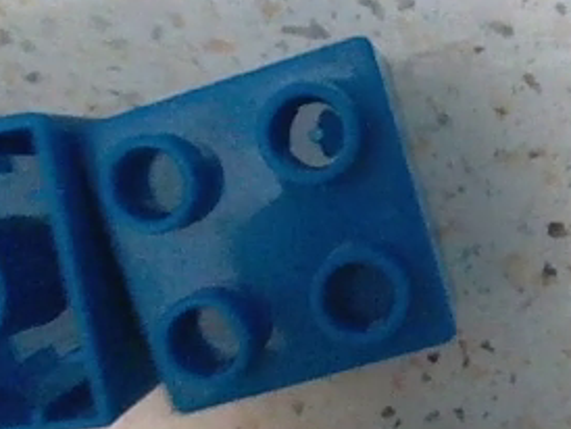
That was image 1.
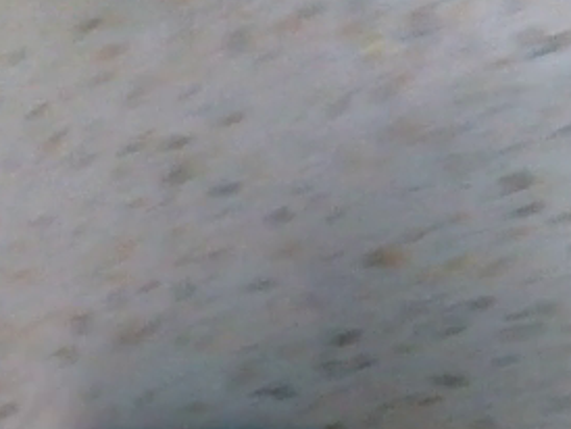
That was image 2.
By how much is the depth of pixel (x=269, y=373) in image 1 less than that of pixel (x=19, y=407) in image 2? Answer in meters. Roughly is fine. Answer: 0.03
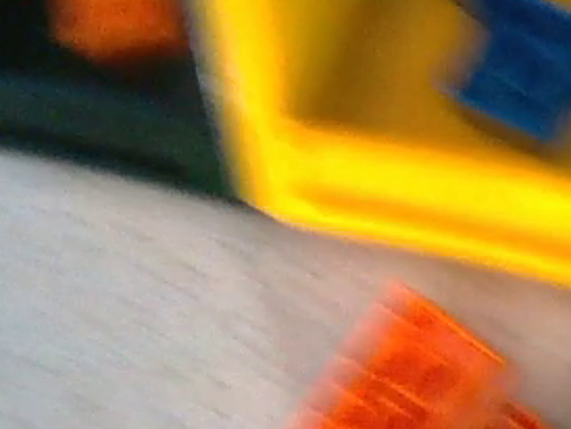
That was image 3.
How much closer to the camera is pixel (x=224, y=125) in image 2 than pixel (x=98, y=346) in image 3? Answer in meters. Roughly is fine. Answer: 0.16
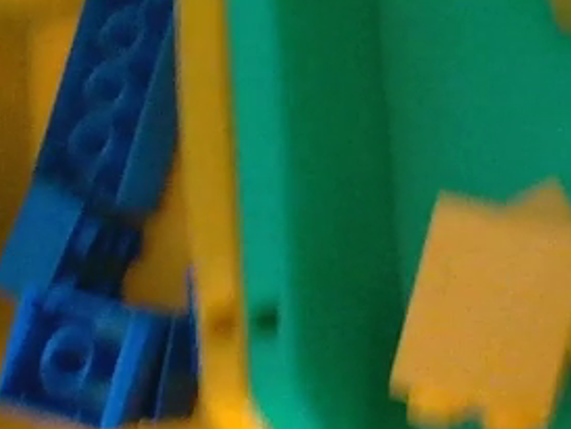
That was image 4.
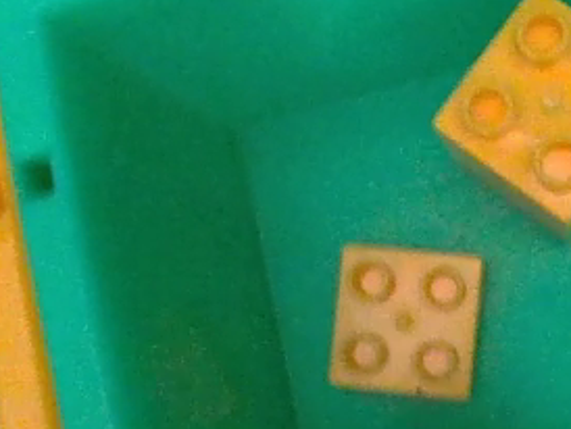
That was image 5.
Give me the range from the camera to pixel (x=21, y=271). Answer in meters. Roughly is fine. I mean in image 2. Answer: 0.11
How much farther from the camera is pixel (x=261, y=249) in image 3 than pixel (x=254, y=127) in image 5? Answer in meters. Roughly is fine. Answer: 0.05
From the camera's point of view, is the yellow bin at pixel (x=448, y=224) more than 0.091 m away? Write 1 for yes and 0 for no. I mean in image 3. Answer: 1
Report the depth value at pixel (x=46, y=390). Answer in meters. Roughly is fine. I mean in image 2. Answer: 0.11
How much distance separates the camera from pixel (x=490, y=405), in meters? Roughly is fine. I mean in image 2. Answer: 0.10
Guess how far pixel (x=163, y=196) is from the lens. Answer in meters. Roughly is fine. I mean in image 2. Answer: 0.11
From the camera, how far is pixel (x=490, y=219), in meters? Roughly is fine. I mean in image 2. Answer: 0.10
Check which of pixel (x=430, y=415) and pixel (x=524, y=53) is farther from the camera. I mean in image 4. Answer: pixel (x=524, y=53)
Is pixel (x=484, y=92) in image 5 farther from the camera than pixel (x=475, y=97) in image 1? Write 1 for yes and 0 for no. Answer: 1
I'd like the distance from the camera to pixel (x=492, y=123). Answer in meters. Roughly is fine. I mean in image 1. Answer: 0.10
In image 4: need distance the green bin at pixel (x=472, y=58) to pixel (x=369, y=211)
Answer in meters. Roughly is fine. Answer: 0.06
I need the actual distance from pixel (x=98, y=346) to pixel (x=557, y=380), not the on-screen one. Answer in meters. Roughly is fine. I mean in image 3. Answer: 0.14
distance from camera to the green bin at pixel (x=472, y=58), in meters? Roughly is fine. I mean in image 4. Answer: 0.23
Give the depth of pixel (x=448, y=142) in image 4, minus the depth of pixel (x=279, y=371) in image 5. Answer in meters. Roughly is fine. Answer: 0.04
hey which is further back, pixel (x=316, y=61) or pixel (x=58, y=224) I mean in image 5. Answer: pixel (x=316, y=61)
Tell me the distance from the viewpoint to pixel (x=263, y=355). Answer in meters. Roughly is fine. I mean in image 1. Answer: 0.09
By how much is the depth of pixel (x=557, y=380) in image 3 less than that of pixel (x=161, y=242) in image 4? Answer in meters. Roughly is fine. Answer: 0.05
